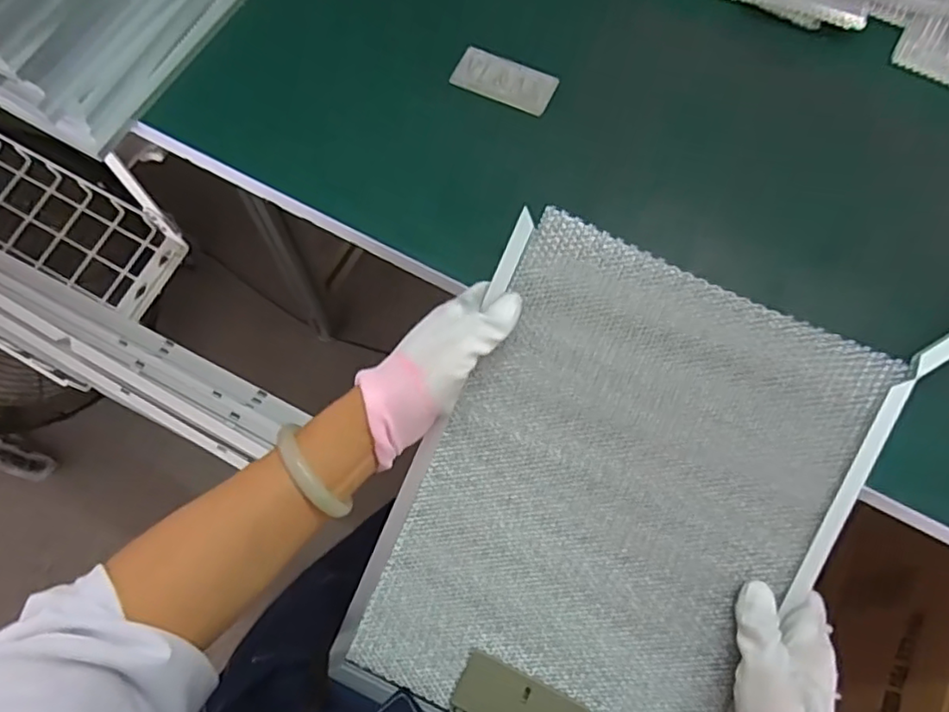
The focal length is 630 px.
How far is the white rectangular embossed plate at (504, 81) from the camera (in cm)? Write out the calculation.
Edge pixels: (457, 63), (551, 98)
Real size: about 7.9 cm
Size in the image = sqrt((551 - 457)^2 + (98 - 63)^2) = 100 px
Depth = focal length * real size / size in the image = 630 * 7.9 / 100 = 49.8 cm
